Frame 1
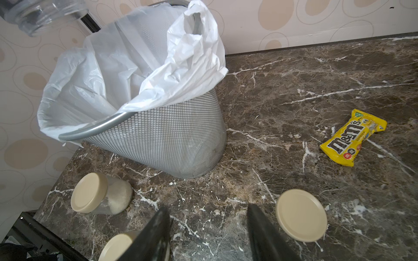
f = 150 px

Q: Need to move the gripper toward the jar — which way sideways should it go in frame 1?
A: Left.
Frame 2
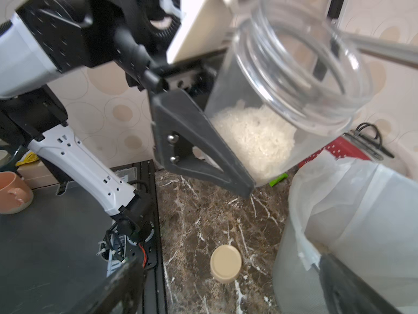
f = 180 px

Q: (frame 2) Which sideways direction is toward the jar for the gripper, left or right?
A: Right.
